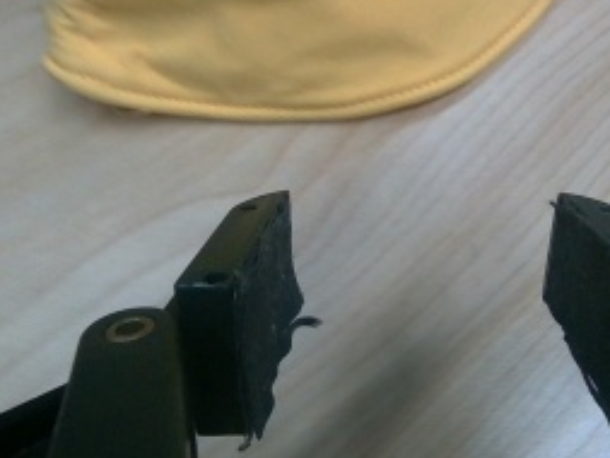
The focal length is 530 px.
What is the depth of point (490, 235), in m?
0.15
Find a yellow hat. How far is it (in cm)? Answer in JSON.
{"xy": [225, 22], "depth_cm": 14.7}
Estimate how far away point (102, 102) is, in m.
0.16
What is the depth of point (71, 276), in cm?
14.8
